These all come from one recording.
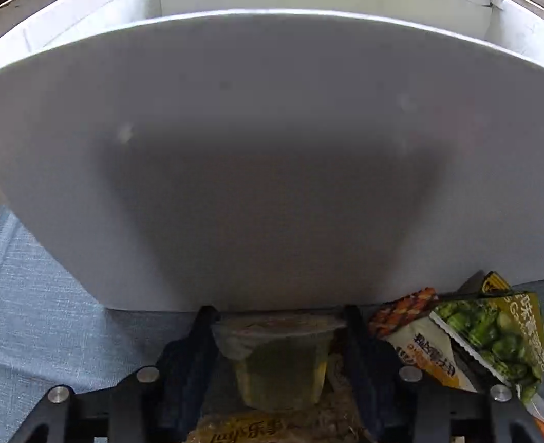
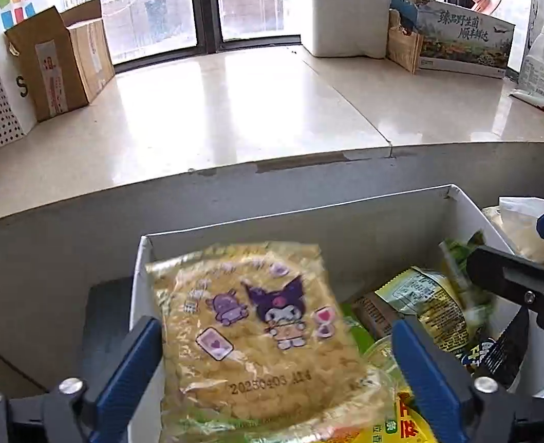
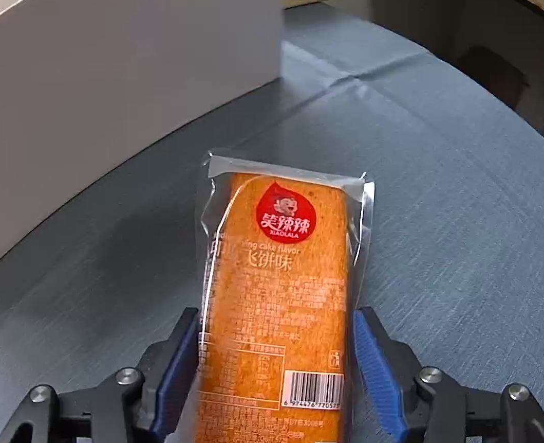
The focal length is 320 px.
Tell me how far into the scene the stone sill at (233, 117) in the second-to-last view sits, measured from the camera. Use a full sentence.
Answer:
Measured from the camera, the stone sill at (233, 117) in the second-to-last view is 14.7in away.
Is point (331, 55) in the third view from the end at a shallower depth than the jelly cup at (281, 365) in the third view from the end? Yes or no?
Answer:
Yes.
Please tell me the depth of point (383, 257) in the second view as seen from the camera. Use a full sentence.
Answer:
From where the picture was taken, point (383, 257) in the second view is about 11.9in away.
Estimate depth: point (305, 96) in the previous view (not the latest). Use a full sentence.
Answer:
Along the camera's viewing axis, point (305, 96) in the previous view (not the latest) is 16.3in out.
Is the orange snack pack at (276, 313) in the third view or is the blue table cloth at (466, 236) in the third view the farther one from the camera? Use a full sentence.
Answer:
Comparing how far the orange snack pack at (276, 313) in the third view and the blue table cloth at (466, 236) in the third view are from the camera, the farther is the blue table cloth.
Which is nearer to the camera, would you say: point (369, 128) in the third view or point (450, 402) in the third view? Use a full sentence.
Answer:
Point (369, 128) in the third view and point (450, 402) in the third view differ in depth, and the closer of them is point (450, 402) in the third view.
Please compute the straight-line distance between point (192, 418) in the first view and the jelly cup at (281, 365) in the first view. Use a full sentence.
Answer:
The actual distance between point (192, 418) in the first view and the jelly cup at (281, 365) in the first view is close to 1.6in.
